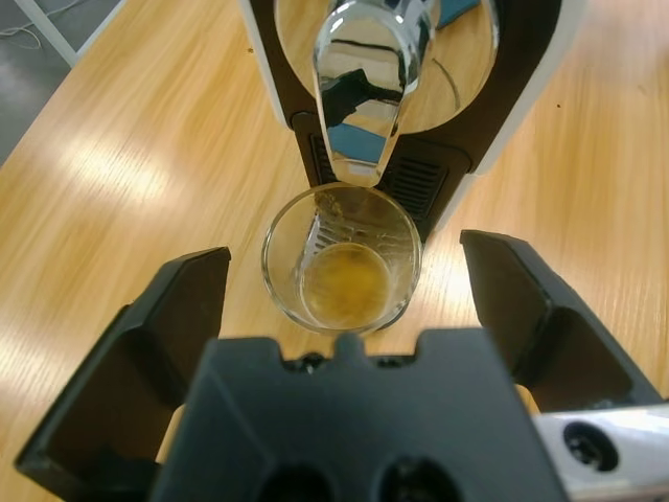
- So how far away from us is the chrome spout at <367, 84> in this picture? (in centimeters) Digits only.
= 8.4
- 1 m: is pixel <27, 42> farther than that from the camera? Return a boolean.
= True
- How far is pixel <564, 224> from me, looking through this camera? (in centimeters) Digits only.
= 25.4
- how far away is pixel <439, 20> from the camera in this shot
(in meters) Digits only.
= 0.079
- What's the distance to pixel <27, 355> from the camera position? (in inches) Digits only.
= 9.3
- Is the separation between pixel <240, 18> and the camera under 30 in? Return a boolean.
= True
